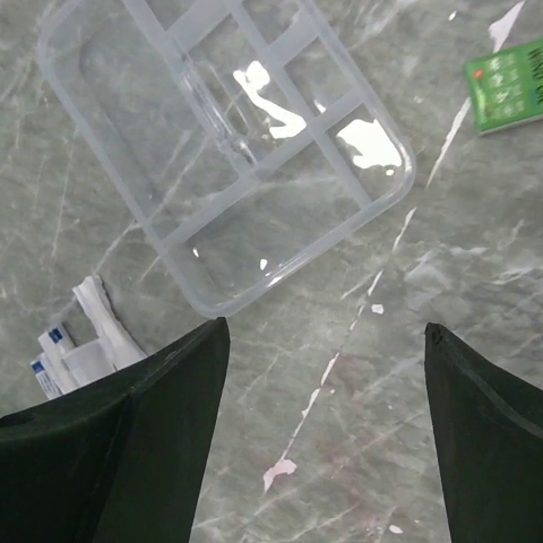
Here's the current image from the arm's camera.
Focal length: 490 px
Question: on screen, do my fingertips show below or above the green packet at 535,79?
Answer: below

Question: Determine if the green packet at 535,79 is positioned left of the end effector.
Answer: no

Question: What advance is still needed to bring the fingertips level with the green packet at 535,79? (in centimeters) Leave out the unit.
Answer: 13.5

